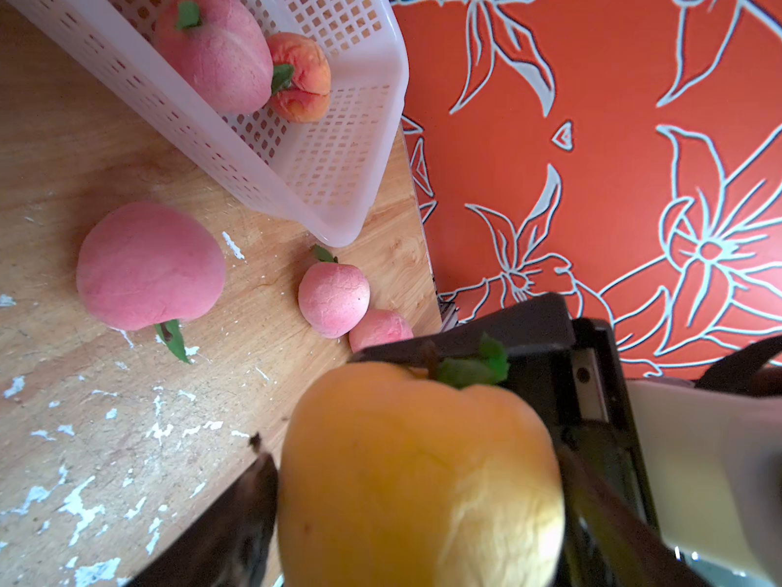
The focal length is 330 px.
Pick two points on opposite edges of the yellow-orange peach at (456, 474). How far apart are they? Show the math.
True span ~ 7.0 cm
Edges: (280, 474), (559, 474)
Span in pixels = 559 - 280 = 279 px
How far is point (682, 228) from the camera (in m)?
0.529
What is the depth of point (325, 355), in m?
0.390
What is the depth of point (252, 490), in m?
0.083
